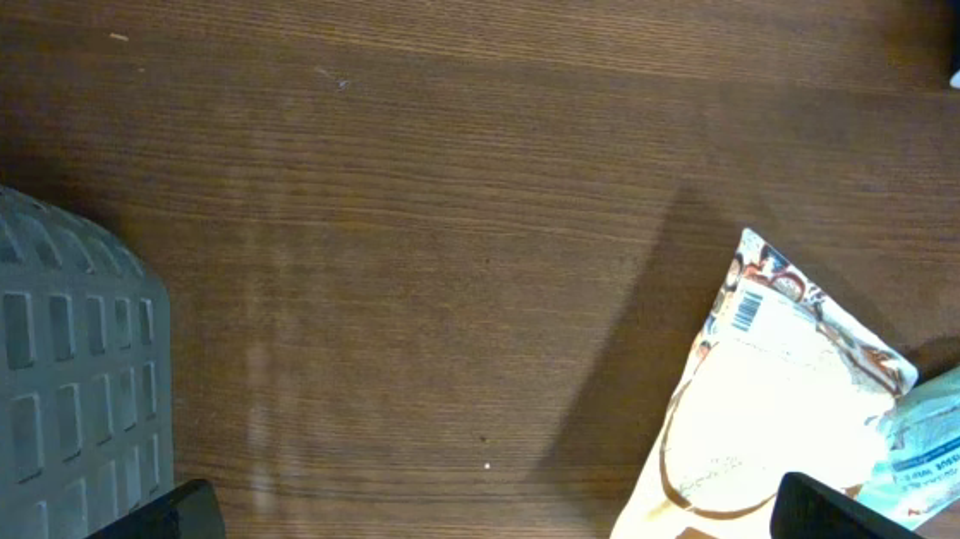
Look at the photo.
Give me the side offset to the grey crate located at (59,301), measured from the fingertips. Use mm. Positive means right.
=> -171
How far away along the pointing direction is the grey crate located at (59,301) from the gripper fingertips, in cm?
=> 12.2
